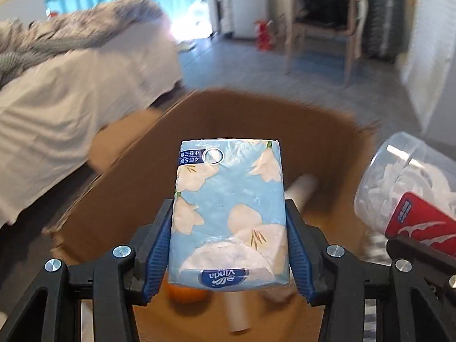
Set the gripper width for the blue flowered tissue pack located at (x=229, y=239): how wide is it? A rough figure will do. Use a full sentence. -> The blue flowered tissue pack located at (x=229, y=239) has a width of 5 centimetres.
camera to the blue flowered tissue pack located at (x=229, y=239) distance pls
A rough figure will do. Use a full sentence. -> The estimated depth of the blue flowered tissue pack located at (x=229, y=239) from the camera is 9 centimetres.
